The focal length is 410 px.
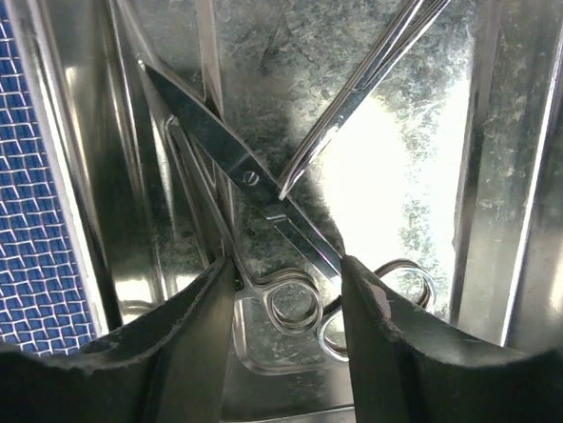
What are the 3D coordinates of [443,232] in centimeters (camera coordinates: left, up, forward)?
(-6.0, -0.8, 15.1)

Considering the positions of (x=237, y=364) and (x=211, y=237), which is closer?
(x=211, y=237)

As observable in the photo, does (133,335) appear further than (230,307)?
No

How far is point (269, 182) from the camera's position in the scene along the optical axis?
0.14 m

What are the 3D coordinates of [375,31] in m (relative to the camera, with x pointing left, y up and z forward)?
(-0.028, 0.053, 0.121)

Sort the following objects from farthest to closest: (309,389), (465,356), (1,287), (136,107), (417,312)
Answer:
(309,389) > (1,287) > (136,107) > (417,312) > (465,356)

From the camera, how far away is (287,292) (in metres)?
0.15

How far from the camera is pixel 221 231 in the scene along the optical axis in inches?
5.49

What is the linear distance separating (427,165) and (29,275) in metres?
0.15

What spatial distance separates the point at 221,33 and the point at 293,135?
0.04m

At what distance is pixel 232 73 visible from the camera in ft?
0.40

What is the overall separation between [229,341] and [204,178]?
5.6 cm

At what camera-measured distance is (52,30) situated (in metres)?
0.11

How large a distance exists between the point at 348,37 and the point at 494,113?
5.7cm

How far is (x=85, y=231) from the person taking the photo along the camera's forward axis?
13.3 cm

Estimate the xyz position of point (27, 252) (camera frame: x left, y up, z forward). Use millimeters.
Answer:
(89, -15, 146)

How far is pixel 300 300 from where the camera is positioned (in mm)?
154

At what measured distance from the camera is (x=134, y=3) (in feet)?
0.37

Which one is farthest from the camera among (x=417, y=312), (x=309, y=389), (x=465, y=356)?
(x=309, y=389)

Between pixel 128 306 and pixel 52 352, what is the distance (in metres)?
0.04

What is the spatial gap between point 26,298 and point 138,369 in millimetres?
122

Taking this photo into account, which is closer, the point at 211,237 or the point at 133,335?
the point at 133,335

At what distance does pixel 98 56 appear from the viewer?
115 mm
